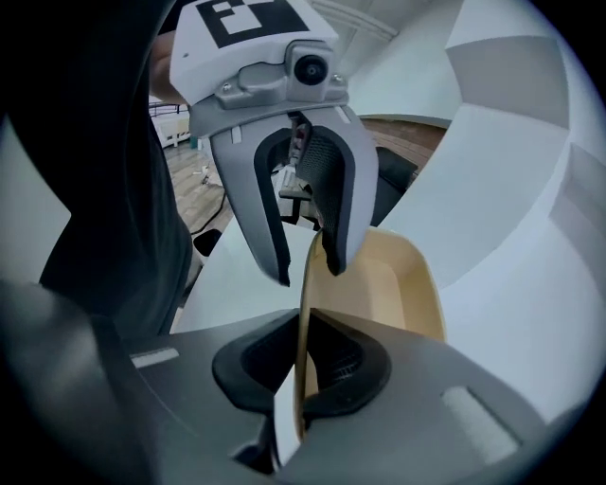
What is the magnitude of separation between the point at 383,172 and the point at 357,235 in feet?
2.89

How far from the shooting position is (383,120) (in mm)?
1100

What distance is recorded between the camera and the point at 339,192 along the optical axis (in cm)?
9.7

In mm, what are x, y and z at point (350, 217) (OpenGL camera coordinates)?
(32, 15, -97)

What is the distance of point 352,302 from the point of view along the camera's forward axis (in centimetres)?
13.0

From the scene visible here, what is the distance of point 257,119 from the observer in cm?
8.0

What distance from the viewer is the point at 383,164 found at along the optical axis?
74.5cm

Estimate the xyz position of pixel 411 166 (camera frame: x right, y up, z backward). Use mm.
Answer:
(581, 394, -621)

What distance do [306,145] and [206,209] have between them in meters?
1.75

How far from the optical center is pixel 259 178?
0.09 meters

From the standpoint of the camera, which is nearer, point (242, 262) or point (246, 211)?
point (246, 211)

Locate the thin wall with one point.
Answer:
(305, 285)

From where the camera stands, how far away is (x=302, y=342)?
6.9 cm

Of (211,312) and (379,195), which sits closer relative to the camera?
(211,312)

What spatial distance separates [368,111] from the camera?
118.8cm

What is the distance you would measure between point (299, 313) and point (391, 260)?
12.3cm

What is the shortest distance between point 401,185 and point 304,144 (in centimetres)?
80.4

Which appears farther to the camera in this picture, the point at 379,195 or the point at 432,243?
the point at 379,195
